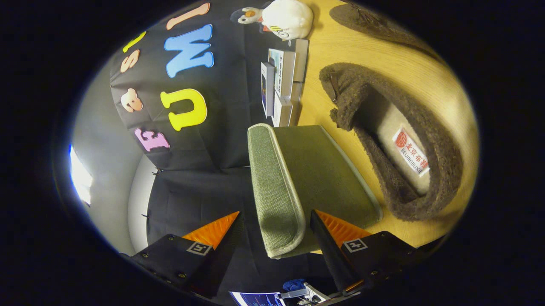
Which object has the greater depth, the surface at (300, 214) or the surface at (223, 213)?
the surface at (223, 213)
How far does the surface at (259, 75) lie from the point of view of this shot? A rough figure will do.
roughly 65 centimetres
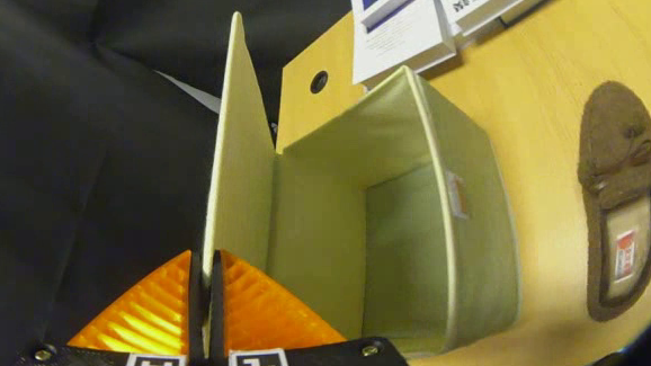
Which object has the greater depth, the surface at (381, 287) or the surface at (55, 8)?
the surface at (55, 8)
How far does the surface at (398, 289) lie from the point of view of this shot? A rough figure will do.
roughly 43 centimetres
